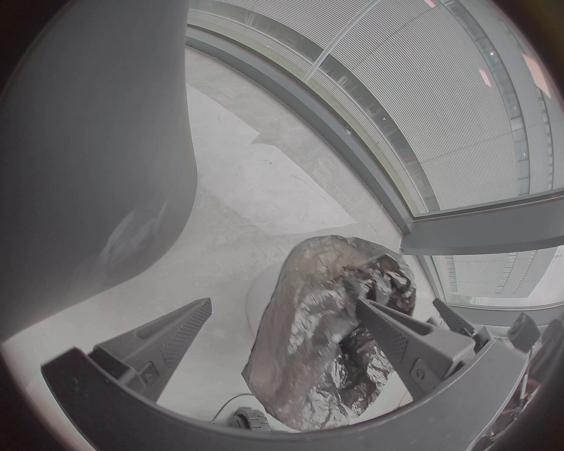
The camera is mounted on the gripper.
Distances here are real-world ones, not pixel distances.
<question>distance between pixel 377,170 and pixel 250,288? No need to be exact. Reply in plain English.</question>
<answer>Just about 0.50 meters.</answer>
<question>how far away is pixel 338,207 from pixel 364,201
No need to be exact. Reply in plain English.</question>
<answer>The distance is about 0.12 meters.</answer>
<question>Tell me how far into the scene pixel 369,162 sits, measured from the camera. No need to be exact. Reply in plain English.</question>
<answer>Somewhere near 0.42 meters.</answer>
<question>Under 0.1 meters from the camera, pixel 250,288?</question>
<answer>No</answer>
